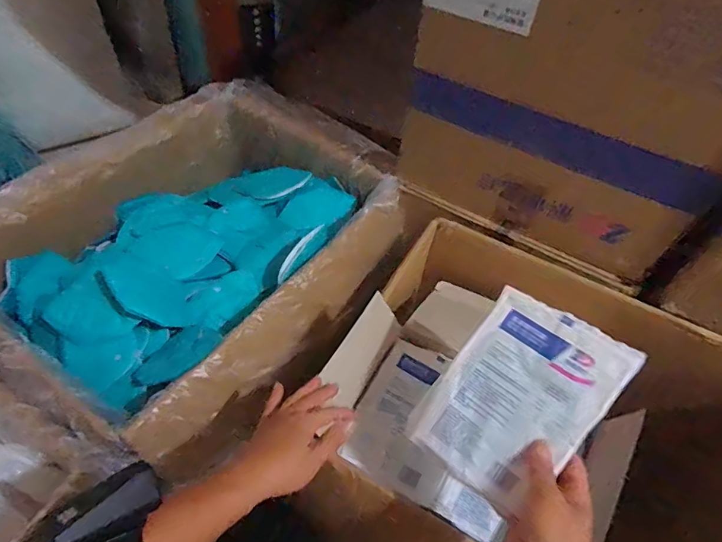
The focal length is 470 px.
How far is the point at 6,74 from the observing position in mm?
1300

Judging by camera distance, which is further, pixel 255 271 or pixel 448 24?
pixel 255 271

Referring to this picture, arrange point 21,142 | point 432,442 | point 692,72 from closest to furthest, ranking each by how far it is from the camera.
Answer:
point 432,442, point 692,72, point 21,142

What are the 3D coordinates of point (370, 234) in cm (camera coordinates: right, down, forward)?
(1.5, -5.8, 76.3)

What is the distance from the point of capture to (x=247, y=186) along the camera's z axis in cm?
87.7

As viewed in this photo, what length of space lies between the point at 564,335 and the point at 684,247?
30.1 centimetres

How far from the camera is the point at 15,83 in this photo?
130.8 cm

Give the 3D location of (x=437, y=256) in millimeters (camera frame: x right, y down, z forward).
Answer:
(129, -25, 804)

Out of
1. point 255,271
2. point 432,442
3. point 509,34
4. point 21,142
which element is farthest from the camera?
point 21,142

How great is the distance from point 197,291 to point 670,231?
2.149ft

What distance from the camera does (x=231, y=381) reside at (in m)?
0.59

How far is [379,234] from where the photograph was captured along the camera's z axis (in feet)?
2.56

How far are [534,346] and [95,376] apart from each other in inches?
21.66

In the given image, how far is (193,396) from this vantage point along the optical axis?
56.0 cm

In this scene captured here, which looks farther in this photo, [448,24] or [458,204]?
[458,204]

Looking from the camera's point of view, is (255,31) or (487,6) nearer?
(487,6)

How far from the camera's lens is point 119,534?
31.1 cm

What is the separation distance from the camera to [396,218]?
80.6 centimetres

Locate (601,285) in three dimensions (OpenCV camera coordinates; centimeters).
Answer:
(36.7, 2.2, 73.2)

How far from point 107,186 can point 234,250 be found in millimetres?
272

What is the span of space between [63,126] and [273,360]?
3.998ft

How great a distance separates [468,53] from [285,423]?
0.49 metres

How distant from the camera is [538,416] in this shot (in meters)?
0.42
